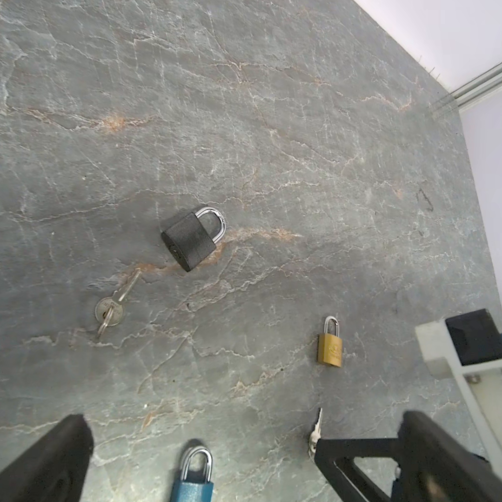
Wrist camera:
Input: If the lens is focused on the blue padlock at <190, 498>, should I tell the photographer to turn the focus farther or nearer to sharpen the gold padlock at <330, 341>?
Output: farther
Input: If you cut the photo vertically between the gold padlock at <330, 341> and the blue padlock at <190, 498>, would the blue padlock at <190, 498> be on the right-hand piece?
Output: no
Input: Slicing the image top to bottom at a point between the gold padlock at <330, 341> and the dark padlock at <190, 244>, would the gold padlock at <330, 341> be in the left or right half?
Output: right
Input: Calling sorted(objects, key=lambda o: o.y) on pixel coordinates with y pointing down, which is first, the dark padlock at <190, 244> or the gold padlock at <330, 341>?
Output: the dark padlock
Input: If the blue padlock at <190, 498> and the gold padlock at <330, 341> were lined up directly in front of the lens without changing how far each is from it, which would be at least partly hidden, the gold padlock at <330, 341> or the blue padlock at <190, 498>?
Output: the gold padlock
